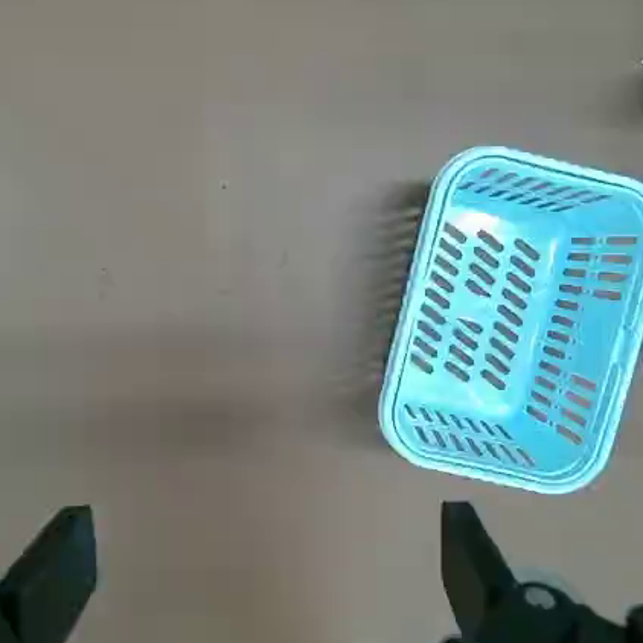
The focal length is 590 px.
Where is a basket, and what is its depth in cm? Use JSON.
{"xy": [488, 300], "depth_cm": 63.3}
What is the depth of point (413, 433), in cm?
53.4
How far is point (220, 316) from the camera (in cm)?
63.2
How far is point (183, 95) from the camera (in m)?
0.610
